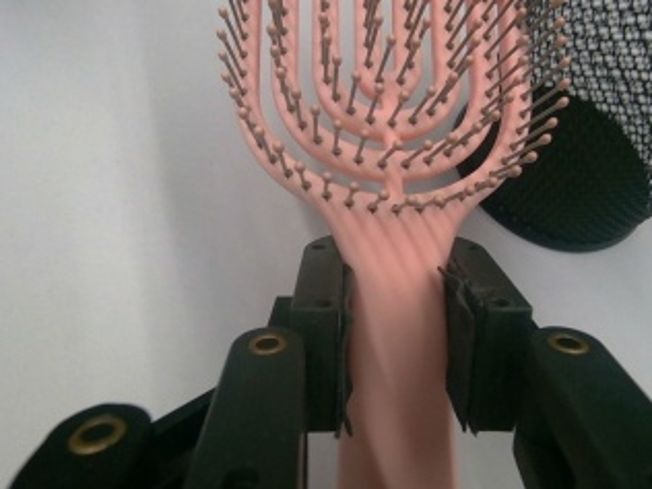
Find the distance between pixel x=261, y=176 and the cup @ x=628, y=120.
Roughly 11.8 centimeters.
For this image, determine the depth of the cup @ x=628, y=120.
I'd say 12.0 centimeters.
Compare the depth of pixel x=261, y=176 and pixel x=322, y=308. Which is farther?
Pixel x=261, y=176.
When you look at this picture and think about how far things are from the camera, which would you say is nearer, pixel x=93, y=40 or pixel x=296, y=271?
Pixel x=296, y=271 is nearer the lens.
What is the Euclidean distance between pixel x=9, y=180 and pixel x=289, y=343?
Best guess: 13.5 centimeters.
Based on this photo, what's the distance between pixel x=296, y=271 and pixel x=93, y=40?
That's roughly 13.1 centimeters.
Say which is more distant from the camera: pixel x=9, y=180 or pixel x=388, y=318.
Pixel x=9, y=180, I'd say.
